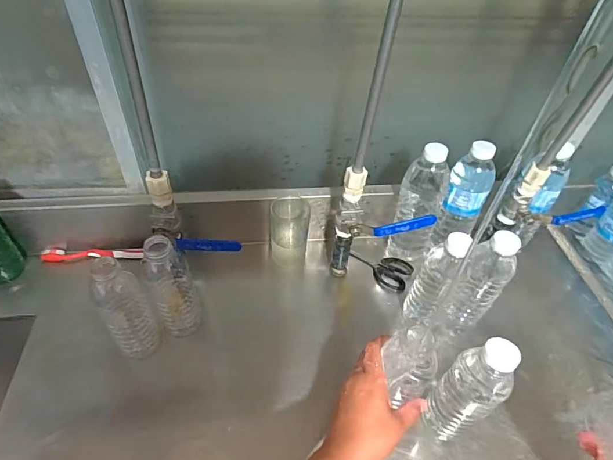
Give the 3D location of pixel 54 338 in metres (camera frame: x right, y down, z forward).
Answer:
(-0.366, 0.157, 0.573)

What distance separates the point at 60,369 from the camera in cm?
56.3

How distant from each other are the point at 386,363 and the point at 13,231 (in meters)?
0.597

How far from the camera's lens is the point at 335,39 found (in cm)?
73.6

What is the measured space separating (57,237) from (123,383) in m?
0.295

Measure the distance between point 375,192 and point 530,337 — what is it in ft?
1.015

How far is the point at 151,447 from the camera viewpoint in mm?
473

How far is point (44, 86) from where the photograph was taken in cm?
60.7

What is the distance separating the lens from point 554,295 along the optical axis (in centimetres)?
67.8

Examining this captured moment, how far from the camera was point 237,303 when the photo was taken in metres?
0.621

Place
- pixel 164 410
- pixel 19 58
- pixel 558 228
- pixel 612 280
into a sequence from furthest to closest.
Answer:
1. pixel 558 228
2. pixel 612 280
3. pixel 19 58
4. pixel 164 410

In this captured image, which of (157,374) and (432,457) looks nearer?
(432,457)

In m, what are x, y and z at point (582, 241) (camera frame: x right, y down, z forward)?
(0.482, 0.020, 0.728)

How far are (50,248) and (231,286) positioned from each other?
314 mm

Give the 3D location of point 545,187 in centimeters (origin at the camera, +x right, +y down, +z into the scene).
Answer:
(35.8, -6.4, 62.2)

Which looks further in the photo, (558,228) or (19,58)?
(558,228)

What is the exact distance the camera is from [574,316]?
65.2 cm

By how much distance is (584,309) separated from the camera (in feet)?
2.166

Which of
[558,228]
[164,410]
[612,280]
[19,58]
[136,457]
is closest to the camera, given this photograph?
[136,457]

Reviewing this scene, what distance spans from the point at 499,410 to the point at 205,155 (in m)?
0.577

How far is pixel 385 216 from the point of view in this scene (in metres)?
0.693

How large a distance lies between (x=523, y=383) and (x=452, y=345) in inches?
3.80

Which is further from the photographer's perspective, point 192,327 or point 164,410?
point 192,327
